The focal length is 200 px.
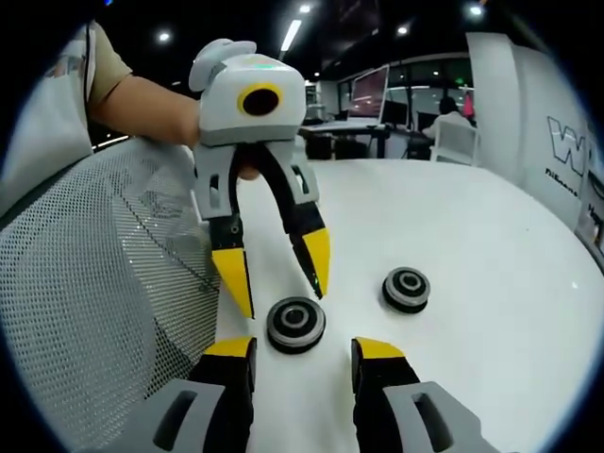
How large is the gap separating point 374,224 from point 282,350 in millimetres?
201

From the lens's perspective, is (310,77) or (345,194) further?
(310,77)

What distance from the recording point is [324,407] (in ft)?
0.304

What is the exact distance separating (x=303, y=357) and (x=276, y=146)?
0.517 feet

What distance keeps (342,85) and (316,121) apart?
4.057 m

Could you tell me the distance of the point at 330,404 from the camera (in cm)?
9.4

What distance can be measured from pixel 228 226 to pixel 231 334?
0.087m

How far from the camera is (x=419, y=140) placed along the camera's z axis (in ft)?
5.053

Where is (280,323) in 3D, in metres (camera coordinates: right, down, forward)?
(-0.016, 0.058, 0.129)

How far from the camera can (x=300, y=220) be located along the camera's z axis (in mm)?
137

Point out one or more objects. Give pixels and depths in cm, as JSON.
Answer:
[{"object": "wheel", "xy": [294, 324], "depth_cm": 12.7}]

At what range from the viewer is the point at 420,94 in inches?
95.93

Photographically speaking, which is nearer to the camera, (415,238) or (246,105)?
(246,105)

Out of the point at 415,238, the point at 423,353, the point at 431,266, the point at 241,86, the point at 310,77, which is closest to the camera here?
the point at 241,86

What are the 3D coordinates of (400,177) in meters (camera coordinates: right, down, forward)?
(0.232, -0.149, 0.429)

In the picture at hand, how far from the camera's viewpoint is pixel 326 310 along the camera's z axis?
0.158 metres

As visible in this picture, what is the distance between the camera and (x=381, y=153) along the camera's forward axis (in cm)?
69.3

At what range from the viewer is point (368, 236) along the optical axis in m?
0.239
